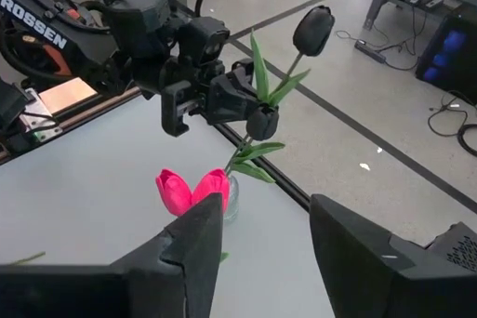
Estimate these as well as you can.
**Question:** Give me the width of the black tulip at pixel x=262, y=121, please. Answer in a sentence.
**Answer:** The black tulip at pixel x=262, y=121 is approximately 3.3cm in width.

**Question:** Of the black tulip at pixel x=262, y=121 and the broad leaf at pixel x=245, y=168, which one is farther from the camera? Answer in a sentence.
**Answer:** Depth comparison of the broad leaf at pixel x=245, y=168 and the black tulip at pixel x=262, y=121: the farther is the broad leaf.

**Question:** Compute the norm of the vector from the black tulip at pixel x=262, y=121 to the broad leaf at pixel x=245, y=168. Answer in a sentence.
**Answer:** The actual distance between the black tulip at pixel x=262, y=121 and the broad leaf at pixel x=245, y=168 is close to 8.8cm.

